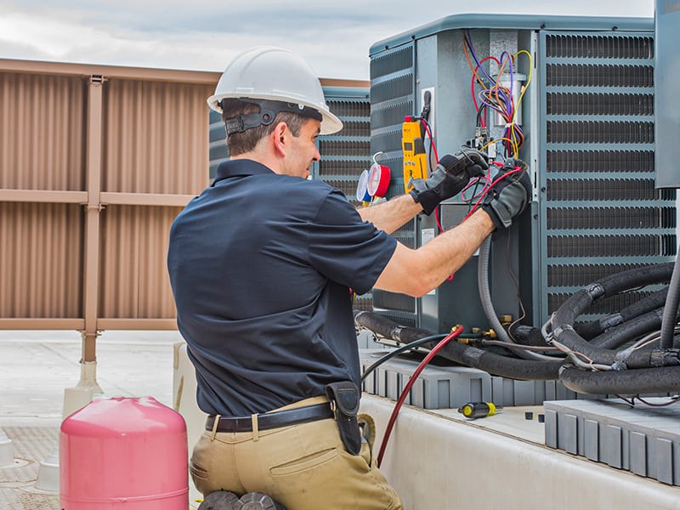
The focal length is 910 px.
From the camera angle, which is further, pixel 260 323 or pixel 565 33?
pixel 565 33

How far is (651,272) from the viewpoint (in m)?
3.04

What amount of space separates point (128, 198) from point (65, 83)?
3.07 feet

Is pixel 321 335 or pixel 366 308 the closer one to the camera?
pixel 321 335

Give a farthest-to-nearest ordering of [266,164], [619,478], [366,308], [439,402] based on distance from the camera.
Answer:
[366,308] > [439,402] > [266,164] > [619,478]

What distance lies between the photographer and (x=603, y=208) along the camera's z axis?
3.29 meters

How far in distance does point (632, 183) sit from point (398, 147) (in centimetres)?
91

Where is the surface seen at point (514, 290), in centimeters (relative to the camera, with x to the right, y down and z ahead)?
(63, 13, 328)

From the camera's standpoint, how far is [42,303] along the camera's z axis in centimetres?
643

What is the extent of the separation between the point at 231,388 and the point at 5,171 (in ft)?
15.0

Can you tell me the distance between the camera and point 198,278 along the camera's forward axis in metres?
2.37

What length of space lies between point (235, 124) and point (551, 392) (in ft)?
5.09

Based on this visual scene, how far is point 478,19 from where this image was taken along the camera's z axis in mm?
3260

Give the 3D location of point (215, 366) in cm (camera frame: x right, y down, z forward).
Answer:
(-33, 30, 240)

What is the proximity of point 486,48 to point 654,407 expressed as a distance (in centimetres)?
150

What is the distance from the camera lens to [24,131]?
252 inches

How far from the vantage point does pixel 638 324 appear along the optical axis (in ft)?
9.17

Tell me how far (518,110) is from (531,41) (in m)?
0.25

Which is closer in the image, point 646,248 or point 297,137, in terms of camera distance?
point 297,137

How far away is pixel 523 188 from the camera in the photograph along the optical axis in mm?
3055

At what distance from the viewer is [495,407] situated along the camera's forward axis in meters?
3.03

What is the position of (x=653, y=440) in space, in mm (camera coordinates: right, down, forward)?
(704, 417, 2037)

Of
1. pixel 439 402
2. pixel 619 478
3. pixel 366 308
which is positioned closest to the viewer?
pixel 619 478
